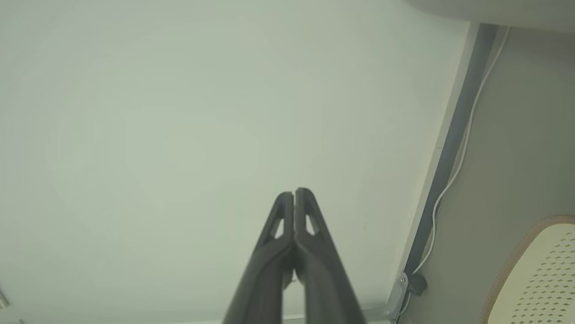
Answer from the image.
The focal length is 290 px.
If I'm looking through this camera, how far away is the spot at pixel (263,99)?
Around 0.654 m.
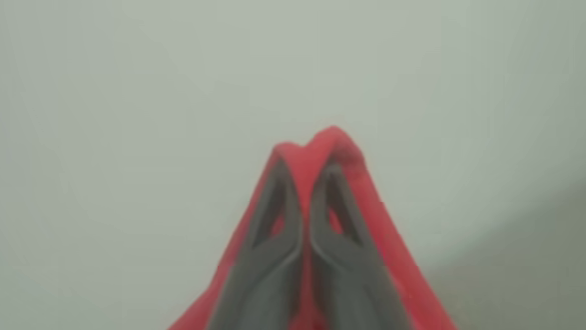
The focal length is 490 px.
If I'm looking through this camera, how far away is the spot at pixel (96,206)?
Around 0.537 m.
